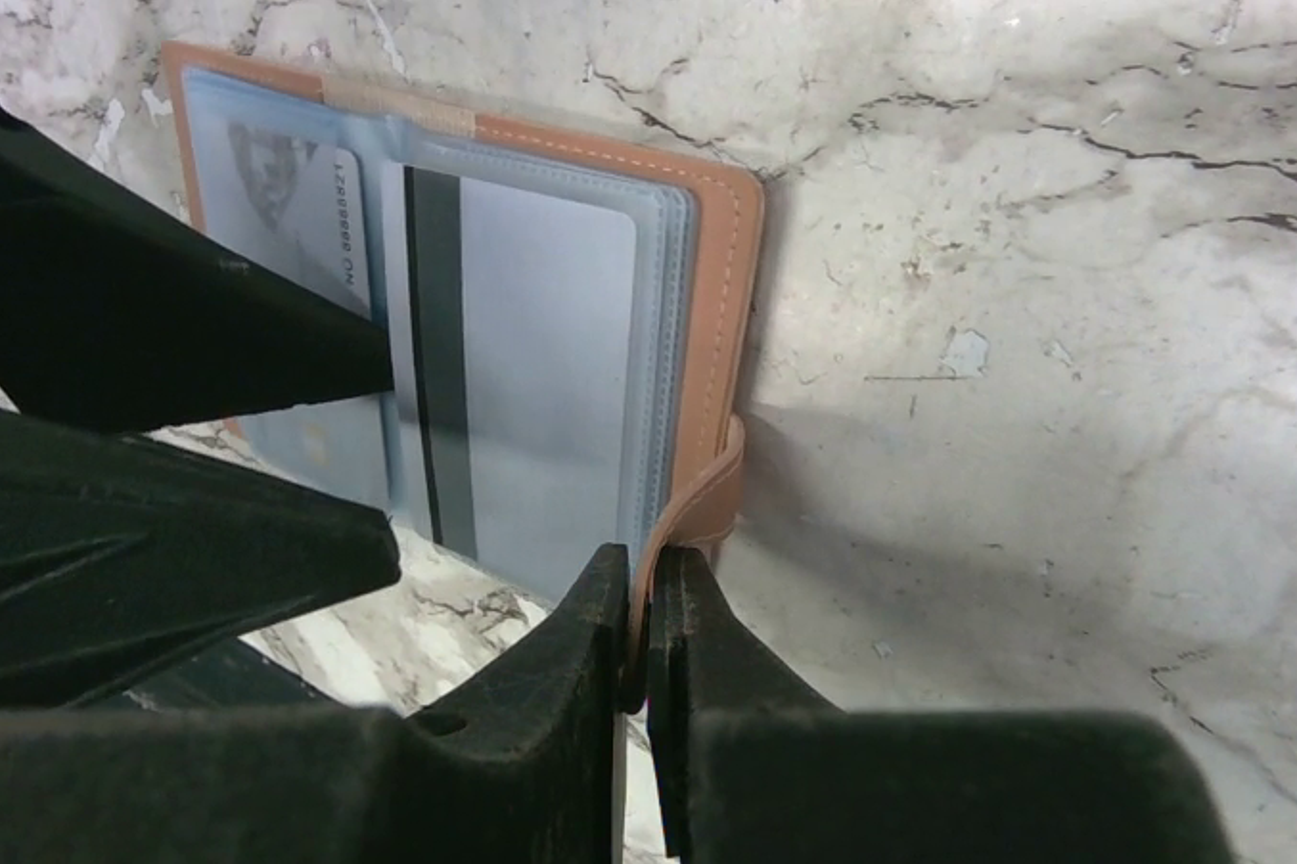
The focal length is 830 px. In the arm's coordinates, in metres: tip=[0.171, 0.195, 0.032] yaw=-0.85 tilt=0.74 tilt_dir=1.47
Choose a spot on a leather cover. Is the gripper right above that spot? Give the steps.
Leather cover: at (707, 464)
Going straight down, the gripper lands at: (709, 519)
Gap right in the picture ≈ 0.007 m
Gap up in the picture ≈ 0.017 m
Picture right, in the arm's axes = (cos(yaw), sin(yaw)) = (cos(-0.85), sin(-0.85)) = (0.660, -0.751)
Picture up, in the arm's axes = (-sin(yaw), cos(yaw)) = (0.751, 0.660)
Move = gap right × picture right + gap up × picture up = 0.007 × (0.660, -0.751) + 0.017 × (0.751, 0.660) = (0.017, 0.006) m
New position = tip + move = (0.171, 0.195) + (0.017, 0.006) = (0.188, 0.201) m
Distance to move = √(0.017² + 0.006²) = 0.018 m
Lined up (within 0.02 m)? 0.018 < 0.02, so yes
